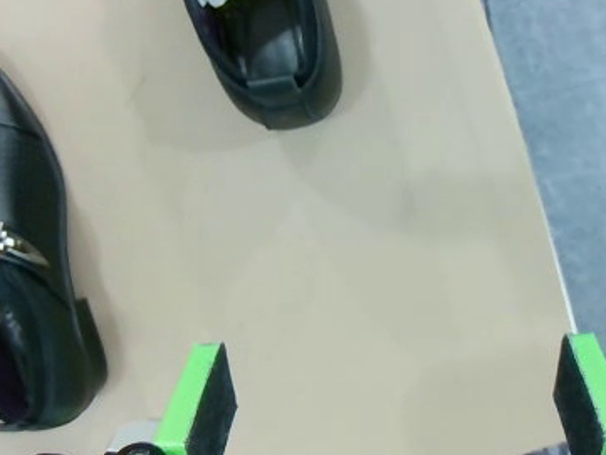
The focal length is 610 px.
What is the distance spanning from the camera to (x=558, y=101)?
1.190m

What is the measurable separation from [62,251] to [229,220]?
0.119 meters

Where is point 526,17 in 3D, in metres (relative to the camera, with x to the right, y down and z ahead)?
(0.467, -0.443, 1.177)

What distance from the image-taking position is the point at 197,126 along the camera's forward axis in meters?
0.399

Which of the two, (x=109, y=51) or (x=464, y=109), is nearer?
(x=464, y=109)

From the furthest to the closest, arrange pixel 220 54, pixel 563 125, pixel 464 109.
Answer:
1. pixel 563 125
2. pixel 464 109
3. pixel 220 54

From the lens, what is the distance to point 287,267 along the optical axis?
404 mm

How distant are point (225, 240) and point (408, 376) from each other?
0.503 feet

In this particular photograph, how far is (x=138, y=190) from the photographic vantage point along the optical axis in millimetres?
412

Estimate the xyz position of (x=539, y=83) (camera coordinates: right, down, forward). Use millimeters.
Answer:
(495, -302, 1192)

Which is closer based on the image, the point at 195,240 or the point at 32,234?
the point at 32,234

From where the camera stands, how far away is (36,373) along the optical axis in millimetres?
355

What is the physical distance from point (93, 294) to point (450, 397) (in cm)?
26.3

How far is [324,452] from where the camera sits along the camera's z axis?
1.383 ft

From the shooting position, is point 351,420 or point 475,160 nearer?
point 475,160

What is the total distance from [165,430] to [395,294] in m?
0.296

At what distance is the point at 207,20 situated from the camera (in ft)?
1.042

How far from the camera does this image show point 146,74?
0.399 meters

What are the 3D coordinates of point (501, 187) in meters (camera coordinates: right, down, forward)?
(0.126, -0.025, 0.374)

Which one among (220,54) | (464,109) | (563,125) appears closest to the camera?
(220,54)

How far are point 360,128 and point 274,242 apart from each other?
9.3 centimetres

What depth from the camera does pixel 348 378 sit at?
16.14 inches

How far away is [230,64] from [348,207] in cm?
12.9
